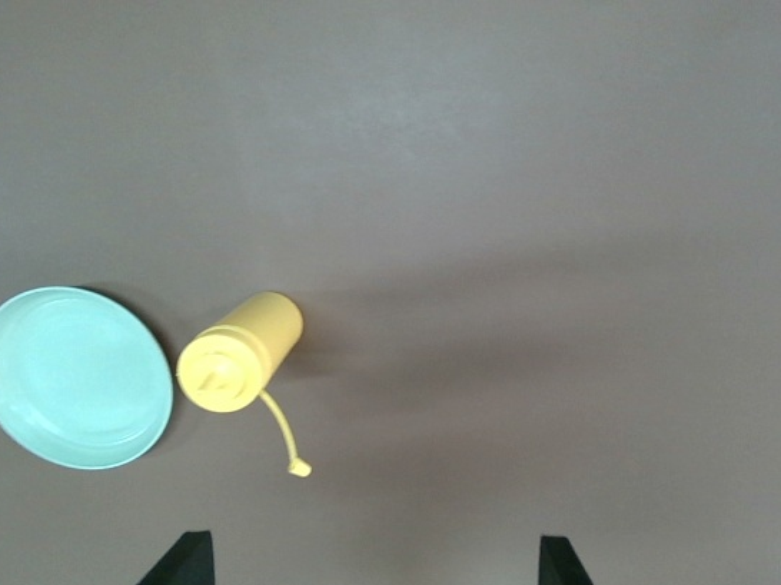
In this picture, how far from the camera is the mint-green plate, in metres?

approx. 0.579 metres

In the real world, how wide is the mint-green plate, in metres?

approx. 0.199 metres

